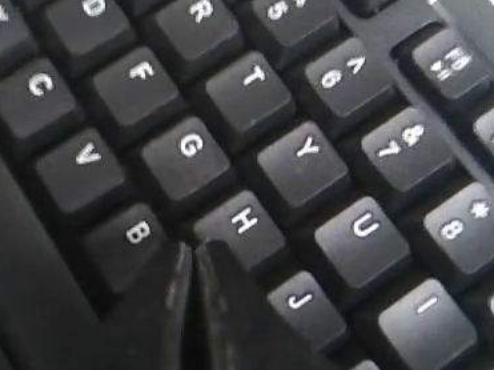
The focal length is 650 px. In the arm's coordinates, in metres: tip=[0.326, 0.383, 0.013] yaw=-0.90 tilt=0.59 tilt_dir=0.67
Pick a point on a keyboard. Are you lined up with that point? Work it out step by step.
Keyboard: at (49, 60)
Where the gripper would land: (192, 324)
Gap right in the picture ≈ -0.030 m
Gap up in the picture ≈ 0.052 m
Picture right, in the arm's axes = (cos(yaw), sin(yaw)) = (cos(-0.90), sin(-0.90)) = (0.622, -0.783)
Picture up, in the arm's axes = (-sin(yaw), cos(yaw)) = (0.783, 0.622)
Move = gap right × picture right + gap up × picture up = -0.030 × (0.622, -0.783) + 0.052 × (0.783, 0.622) = (0.022, 0.056) m
New position = tip + move = (0.326, 0.383) + (0.022, 0.056) = (0.348, 0.439) m
Length of the move = √(0.022² + 0.056²) = 0.060 m
Lined up (within 0.02 m)? 0.060 ≥ 0.02, so no
